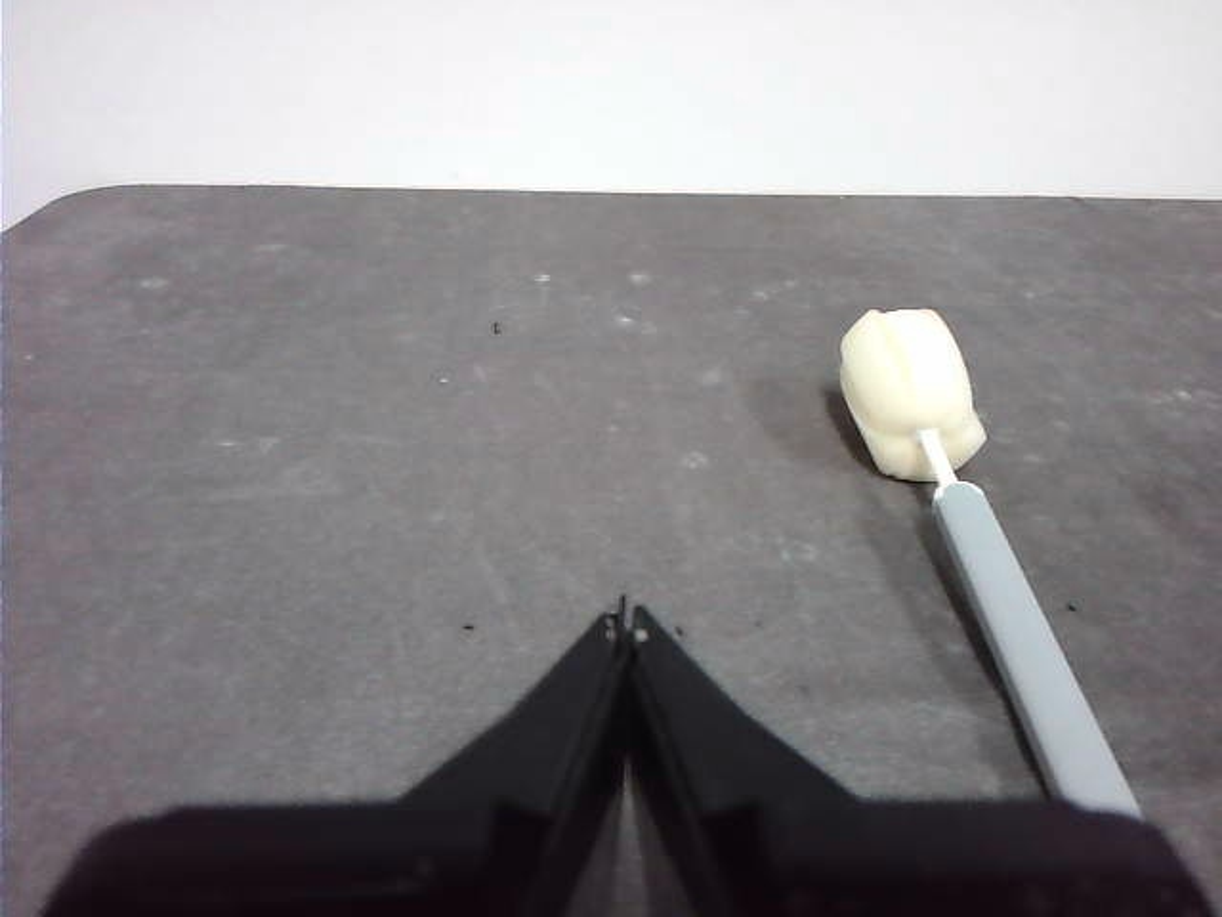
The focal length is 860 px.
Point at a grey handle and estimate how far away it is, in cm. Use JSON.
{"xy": [1079, 768], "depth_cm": 24.1}
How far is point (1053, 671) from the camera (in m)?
0.27
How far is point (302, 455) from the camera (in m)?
0.38
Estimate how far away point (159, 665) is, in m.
0.28
